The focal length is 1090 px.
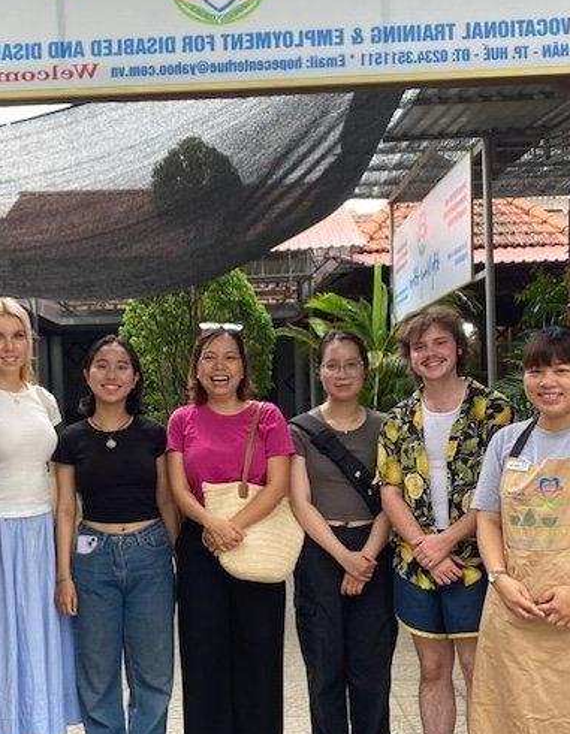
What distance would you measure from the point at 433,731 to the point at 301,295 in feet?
29.9

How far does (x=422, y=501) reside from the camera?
383cm

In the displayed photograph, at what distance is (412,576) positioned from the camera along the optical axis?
384 cm

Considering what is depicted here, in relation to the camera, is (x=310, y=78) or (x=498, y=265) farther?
(x=498, y=265)

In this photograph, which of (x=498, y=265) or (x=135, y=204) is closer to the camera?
(x=135, y=204)

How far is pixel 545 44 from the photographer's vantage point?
11.2 ft

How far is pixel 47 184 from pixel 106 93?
2.06 m

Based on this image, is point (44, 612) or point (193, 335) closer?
point (44, 612)

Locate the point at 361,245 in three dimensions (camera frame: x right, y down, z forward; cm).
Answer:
(65, -104, 953)

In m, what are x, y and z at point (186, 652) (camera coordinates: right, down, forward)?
(-0.36, 1.06, 3.97)

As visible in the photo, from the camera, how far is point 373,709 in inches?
157

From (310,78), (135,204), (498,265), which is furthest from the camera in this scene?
(498,265)

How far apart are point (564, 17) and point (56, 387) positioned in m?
14.1

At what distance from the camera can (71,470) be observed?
389 centimetres

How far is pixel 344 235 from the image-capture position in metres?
9.72

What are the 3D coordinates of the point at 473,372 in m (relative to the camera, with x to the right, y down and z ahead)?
(1.40, 0.05, 8.24)

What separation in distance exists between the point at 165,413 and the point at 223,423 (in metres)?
6.36

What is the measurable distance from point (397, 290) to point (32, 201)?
2942 millimetres

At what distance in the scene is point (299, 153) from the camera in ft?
15.9

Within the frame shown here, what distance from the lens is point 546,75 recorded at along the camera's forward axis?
3.41m

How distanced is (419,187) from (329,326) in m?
1.32

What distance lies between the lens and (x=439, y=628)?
3.82 meters

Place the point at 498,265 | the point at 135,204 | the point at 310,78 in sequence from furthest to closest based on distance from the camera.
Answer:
1. the point at 498,265
2. the point at 135,204
3. the point at 310,78
